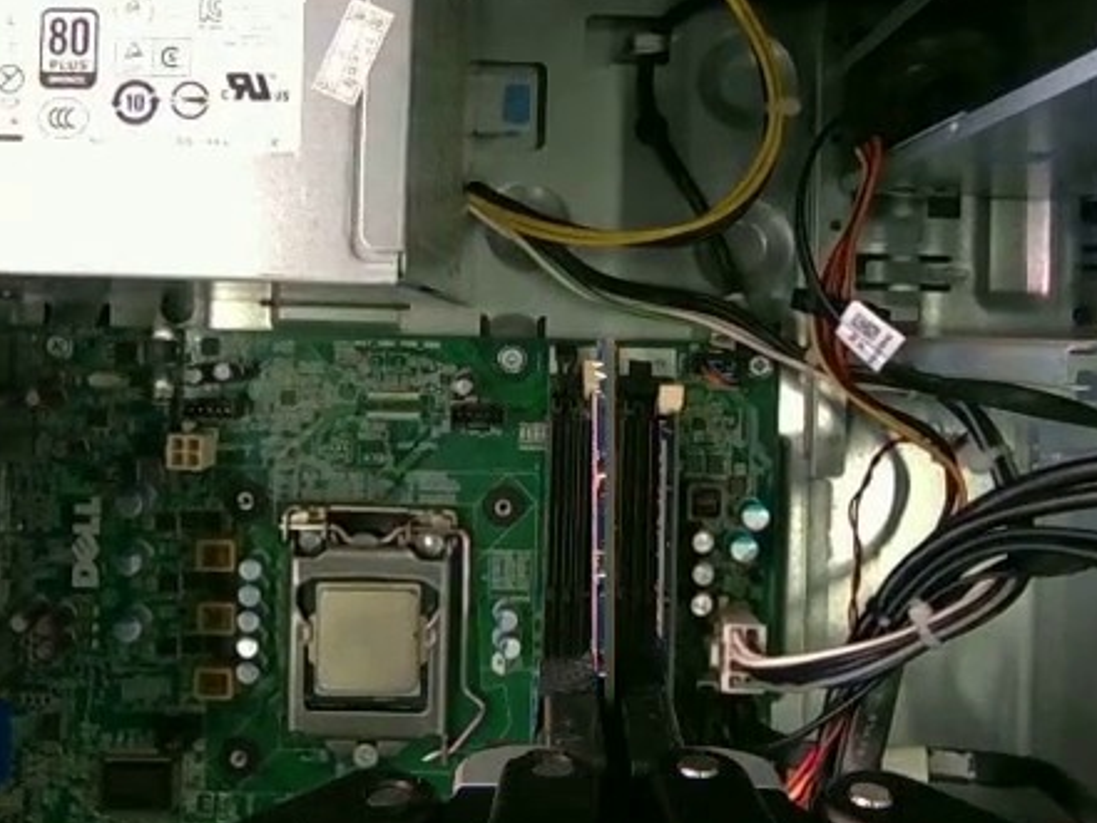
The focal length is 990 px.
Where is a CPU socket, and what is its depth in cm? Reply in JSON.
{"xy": [369, 568], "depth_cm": 28.1}
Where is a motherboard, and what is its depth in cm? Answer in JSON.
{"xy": [259, 550], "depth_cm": 28.5}
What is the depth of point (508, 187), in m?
0.299
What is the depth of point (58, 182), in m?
0.147
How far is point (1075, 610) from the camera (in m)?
0.304
